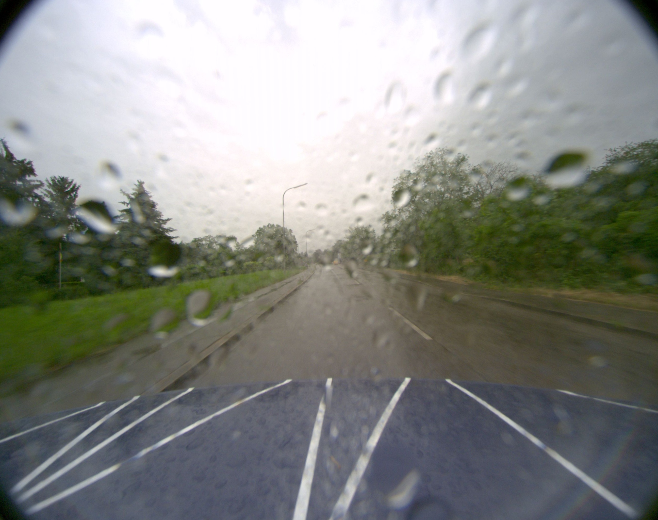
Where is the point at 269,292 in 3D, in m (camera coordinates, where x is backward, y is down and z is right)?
(-11.72, 1.52, -3.06)

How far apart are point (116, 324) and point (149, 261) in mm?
18649

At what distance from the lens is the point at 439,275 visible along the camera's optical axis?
1743 centimetres

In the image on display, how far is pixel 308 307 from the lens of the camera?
8538mm

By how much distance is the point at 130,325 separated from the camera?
5.06 metres

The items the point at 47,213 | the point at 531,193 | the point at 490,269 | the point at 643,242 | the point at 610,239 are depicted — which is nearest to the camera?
the point at 643,242

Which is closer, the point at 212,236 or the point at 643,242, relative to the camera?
the point at 643,242

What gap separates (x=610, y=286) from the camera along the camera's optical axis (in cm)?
734

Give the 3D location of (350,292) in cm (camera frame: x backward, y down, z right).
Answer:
(-1200, 153, 106)

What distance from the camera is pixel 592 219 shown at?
32906 mm

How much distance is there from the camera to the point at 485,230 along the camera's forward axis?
44.0 feet

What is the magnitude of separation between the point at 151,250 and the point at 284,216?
11653 mm

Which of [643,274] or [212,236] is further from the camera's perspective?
[212,236]

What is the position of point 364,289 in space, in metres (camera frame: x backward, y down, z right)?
(-12.56, 1.46, 1.87)

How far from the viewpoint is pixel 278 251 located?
39739 millimetres

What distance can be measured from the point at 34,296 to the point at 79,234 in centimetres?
3470

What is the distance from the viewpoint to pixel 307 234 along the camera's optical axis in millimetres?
52518

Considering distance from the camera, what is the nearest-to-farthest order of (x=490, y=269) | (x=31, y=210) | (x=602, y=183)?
(x=490, y=269), (x=31, y=210), (x=602, y=183)

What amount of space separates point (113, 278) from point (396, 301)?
73.3 ft

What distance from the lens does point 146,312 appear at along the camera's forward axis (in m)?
6.10

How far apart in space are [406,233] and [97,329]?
37.1 m

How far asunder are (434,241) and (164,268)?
23.3 m
